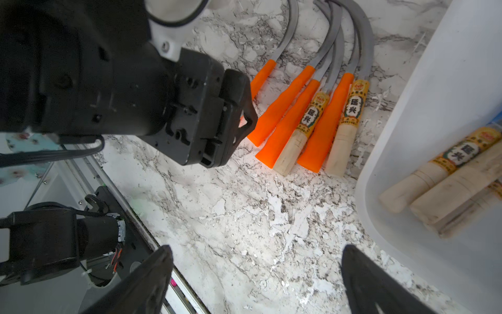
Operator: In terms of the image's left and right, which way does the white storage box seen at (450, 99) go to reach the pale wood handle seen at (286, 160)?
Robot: Left
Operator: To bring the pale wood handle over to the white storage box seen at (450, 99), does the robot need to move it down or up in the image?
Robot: Up
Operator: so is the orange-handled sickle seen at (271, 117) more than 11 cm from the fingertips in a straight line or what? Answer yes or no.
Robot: Yes
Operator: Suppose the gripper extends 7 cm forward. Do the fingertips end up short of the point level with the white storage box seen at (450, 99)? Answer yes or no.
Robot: Yes
